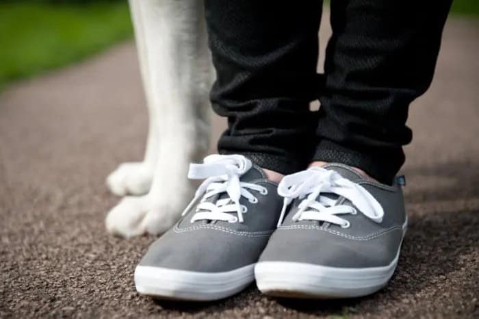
I need the width of the grey canvas upper at (339,237). I need it in inches. Digits only.
3.1
Need depth of the black pant cuff at (363,159) from the camera. I need it in inches. Digits only.
30.8
Am I right that the grey sneaker at (332,236) is wider than 6.5 inches? Return a boolean.
false
Could you estimate how far the white rubber sole at (320,279) is from the camera in inches? Digits only.
27.3
